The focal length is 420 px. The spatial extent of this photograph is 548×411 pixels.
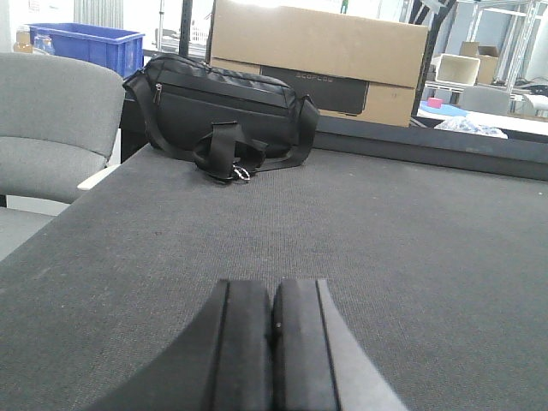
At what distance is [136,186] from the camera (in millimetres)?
612

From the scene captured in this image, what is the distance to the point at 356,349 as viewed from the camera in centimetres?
8.2

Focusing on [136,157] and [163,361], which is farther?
[136,157]

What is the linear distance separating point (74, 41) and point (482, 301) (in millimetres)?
1424

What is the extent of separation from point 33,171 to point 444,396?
116.8 cm

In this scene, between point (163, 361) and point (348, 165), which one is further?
point (348, 165)

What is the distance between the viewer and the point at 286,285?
0.329 feet

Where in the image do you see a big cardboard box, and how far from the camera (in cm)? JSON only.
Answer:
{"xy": [318, 50], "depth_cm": 89.6}

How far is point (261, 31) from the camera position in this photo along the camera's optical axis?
0.89 metres

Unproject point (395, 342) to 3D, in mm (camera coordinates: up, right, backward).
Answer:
(-131, 110, -356)

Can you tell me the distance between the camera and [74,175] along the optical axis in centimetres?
115.7

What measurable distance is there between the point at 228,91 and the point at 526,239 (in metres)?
0.54

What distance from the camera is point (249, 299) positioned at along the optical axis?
9.5cm

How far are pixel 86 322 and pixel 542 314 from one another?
429 millimetres

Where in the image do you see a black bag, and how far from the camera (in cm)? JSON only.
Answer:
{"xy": [223, 107], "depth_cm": 77.4}

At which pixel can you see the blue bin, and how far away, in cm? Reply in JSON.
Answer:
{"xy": [95, 50], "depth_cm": 143.0}

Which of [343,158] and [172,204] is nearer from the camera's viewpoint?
[172,204]

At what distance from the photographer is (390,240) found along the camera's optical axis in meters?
0.55

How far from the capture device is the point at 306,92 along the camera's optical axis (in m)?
0.92

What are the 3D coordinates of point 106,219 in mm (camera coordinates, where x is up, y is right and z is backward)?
(-39, -186, -502)

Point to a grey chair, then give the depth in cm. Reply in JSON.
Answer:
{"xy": [51, 119], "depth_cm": 117.2}
